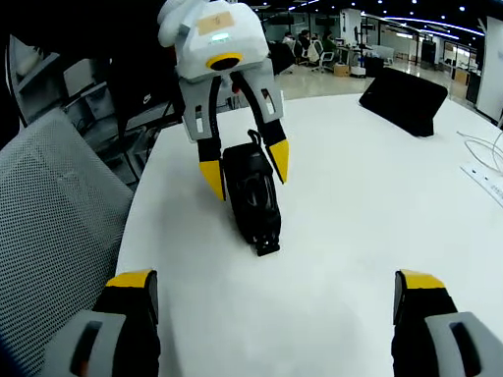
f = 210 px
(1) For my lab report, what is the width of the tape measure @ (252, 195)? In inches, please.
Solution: The tape measure @ (252, 195): about 1.7 in.
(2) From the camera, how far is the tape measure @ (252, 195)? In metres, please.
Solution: The depth is 0.186 m.
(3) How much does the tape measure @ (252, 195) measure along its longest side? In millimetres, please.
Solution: It's 110 mm long.
